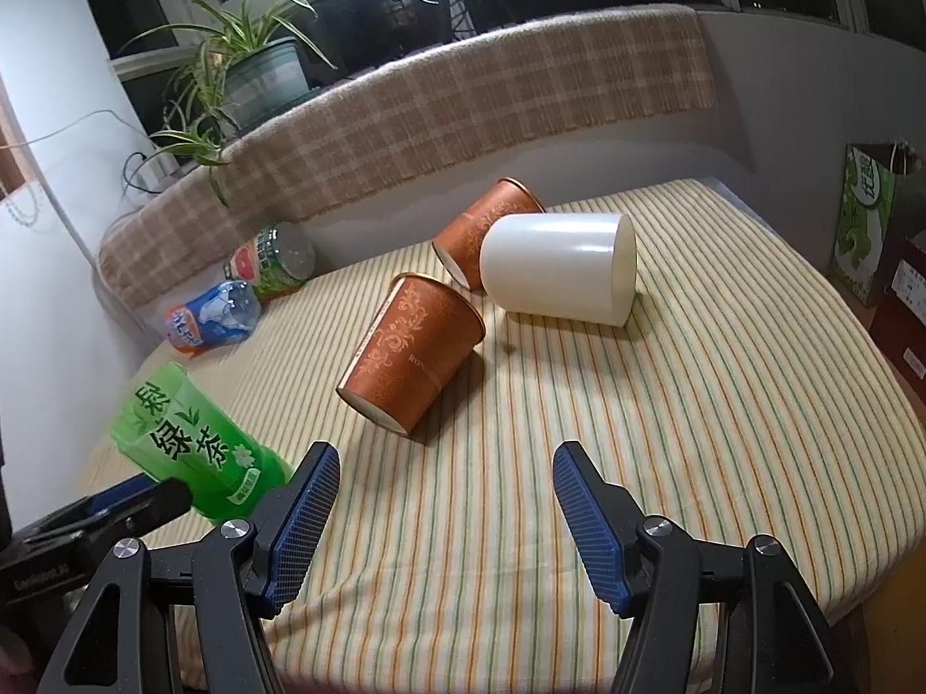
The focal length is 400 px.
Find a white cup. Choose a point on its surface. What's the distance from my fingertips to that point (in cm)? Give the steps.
Where the fingertips would meet: pixel (450, 454), depth ≈ 12.9 cm
White cup: pixel (546, 264), depth ≈ 23.5 cm
Forward = object depth − fingertip depth = 23.5 − 12.9 = 10.6 cm
Right of the fingertips ≈ 5.9 cm
Down from the fingertips ≈ -8.4 cm
Total distance = √(forward² + right² + down²) = √(10.6² + 5.9² + (-8.4)²) = 14.8 cm
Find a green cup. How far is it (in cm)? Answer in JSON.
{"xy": [169, 426], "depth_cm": 14.9}
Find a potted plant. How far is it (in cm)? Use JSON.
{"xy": [242, 76], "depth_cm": 41.8}
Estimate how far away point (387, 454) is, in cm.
24.2
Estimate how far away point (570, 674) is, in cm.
12.0
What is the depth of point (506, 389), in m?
0.25
